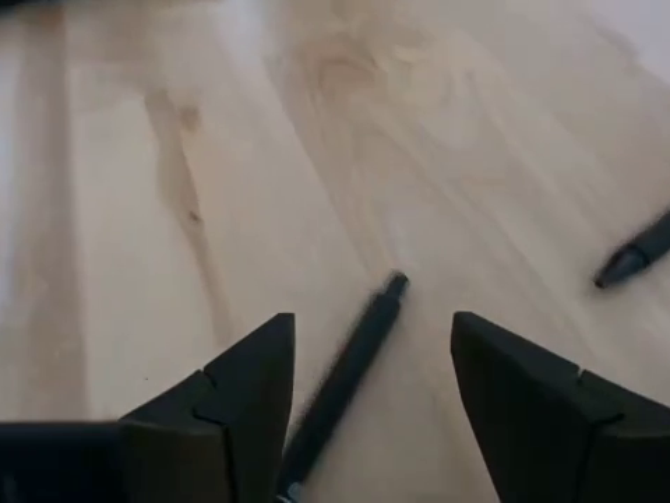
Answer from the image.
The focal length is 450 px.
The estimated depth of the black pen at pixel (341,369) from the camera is 13 cm.
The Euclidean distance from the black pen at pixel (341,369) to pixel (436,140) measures 10 cm.
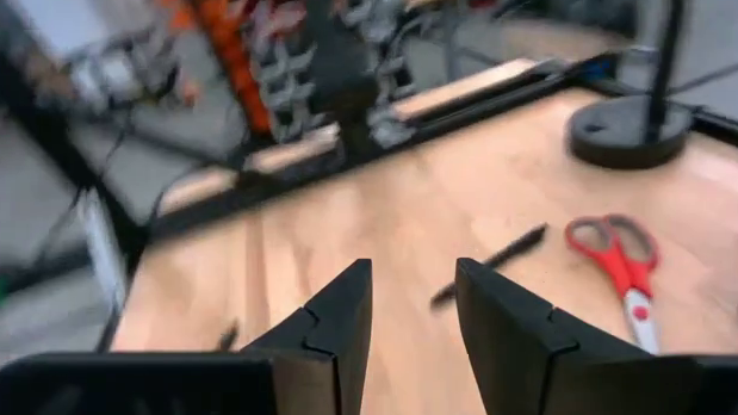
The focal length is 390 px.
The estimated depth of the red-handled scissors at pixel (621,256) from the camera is 33 cm.
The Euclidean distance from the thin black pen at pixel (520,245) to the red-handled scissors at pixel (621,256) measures 9 cm.
